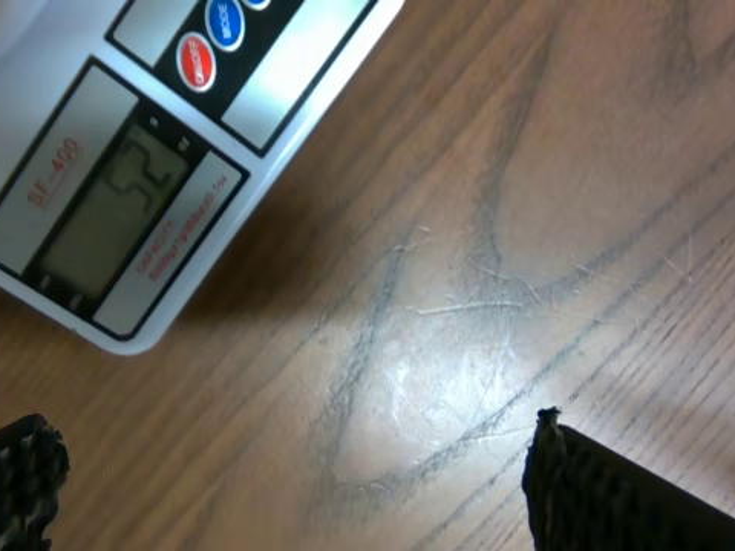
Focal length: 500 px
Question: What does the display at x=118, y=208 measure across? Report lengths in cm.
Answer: Around 2.1 centimetres.

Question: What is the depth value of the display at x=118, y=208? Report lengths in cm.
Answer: Around 15.1 centimetres.

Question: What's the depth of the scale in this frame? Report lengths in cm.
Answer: Around 14.7 centimetres.

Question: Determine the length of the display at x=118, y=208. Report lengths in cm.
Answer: Around 5.2 centimetres.

